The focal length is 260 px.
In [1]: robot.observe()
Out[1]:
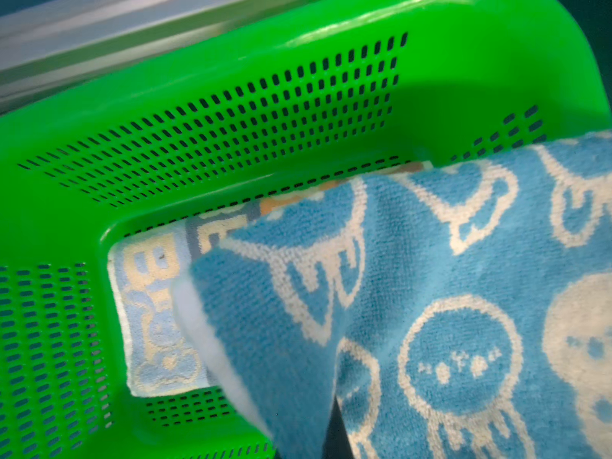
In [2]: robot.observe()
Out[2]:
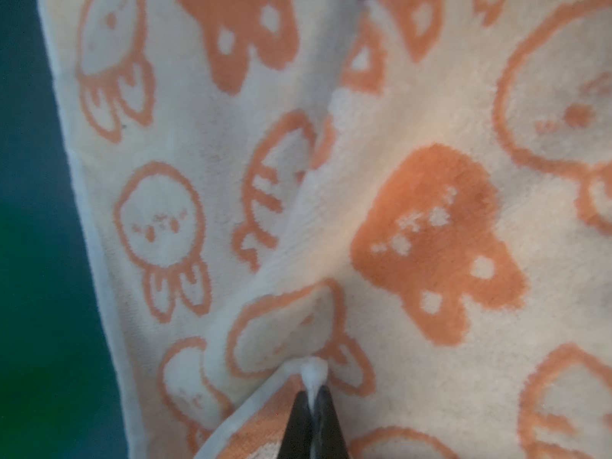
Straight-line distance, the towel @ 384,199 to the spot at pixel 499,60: 4.7 cm.
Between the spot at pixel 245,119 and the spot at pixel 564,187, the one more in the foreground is the spot at pixel 564,187.
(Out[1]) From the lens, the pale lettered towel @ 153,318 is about 22.0 cm away.
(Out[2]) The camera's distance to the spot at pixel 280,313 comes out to 10.0 cm.
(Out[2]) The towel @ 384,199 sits 8.6 cm from the camera.
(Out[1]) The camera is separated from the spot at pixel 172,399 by 22.9 cm.
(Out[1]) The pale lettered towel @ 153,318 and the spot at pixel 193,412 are 8.6 cm apart.
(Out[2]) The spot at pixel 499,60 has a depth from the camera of 7.2 cm.
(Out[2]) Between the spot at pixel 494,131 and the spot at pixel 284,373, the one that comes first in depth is the spot at pixel 494,131.
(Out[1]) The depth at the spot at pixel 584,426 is 9.3 cm.
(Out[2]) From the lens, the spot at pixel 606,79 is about 6.6 cm away.
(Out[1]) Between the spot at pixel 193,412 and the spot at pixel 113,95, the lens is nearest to the spot at pixel 113,95.
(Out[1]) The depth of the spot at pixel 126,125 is 15.5 cm.
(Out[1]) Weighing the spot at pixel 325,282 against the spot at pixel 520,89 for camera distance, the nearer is the spot at pixel 325,282.
